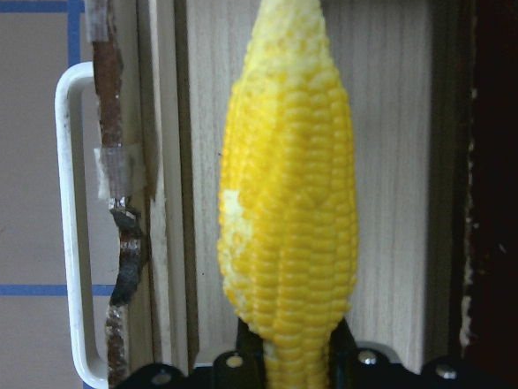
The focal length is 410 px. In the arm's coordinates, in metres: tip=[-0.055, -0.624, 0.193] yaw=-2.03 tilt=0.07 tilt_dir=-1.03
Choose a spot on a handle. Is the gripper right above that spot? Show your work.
Handle: at (76, 79)
Going straight down, the gripper lands at: (274, 271)
Gap right in the image ≈ -0.096 m
Gap up in the image ≈ 0.106 m
Image right, in the arm's axes = (cos(yaw), sin(yaw)) = (cos(-2.03), sin(-2.03)) = (-0.443, -0.896)
Image up, in the arm's axes = (-sin(yaw), cos(yaw)) = (0.896, -0.443)
Move = gap right * image right + gap up * image up = -0.096 * (-0.443, -0.896) + 0.106 * (0.896, -0.443) = (0.138, 0.039) m
Goal = tip + move = (-0.055, -0.624) + (0.138, 0.039) = (0.083, -0.585) m
Length of the move = sqrt(0.138^2 + 0.039^2) = 0.143 m
Lined up (within 0.02 m)? 0.143 >= 0.02, so no
